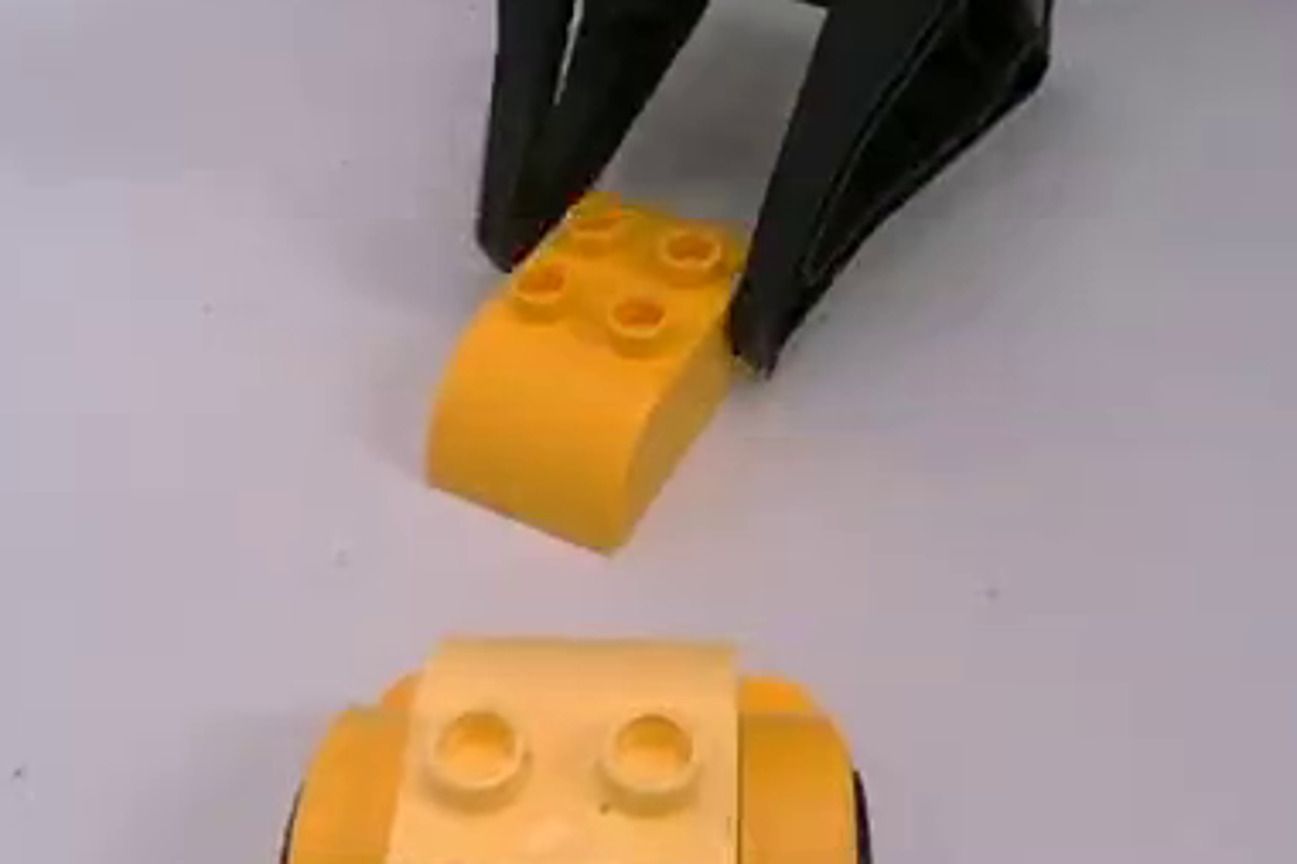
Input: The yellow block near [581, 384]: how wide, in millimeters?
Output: 37 millimeters
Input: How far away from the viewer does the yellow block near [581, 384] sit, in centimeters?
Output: 18.6 centimeters
